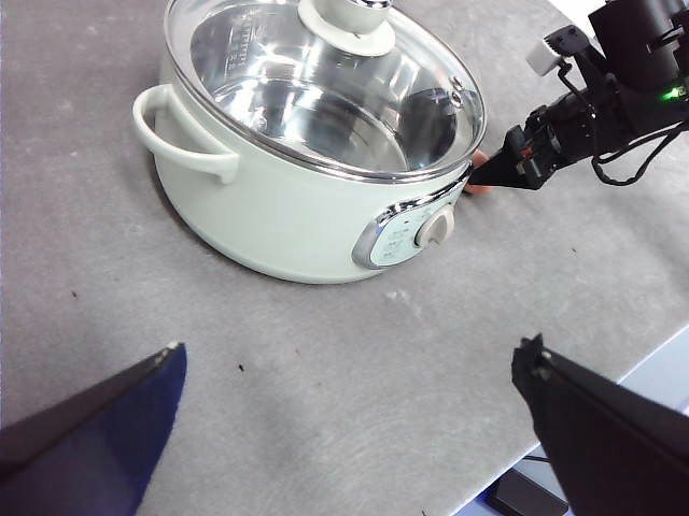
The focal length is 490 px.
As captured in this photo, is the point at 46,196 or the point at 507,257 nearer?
the point at 46,196

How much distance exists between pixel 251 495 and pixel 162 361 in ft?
0.716

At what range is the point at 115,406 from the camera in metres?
0.097

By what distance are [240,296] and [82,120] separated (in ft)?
0.727

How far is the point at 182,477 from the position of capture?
29.2 cm

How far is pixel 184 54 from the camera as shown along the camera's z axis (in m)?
0.310

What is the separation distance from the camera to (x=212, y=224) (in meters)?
0.346

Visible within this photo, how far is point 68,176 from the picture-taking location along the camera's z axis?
0.395m

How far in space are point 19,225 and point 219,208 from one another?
153mm

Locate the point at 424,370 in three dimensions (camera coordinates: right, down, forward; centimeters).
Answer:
(5.7, 8.9, 38.8)

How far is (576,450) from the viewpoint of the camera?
105mm

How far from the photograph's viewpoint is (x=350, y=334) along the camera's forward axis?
38.6 cm

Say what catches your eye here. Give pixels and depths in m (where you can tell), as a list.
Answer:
- glass lid (324,87)
- sage-green pot (270,215): 0.316 m

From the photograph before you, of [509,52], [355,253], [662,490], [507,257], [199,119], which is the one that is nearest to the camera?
[662,490]

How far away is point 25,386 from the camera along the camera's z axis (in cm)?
29.5

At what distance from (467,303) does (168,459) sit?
0.274 m

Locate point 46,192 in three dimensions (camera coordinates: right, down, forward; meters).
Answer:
(-0.236, -0.051, 0.380)

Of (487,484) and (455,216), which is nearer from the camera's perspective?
(487,484)
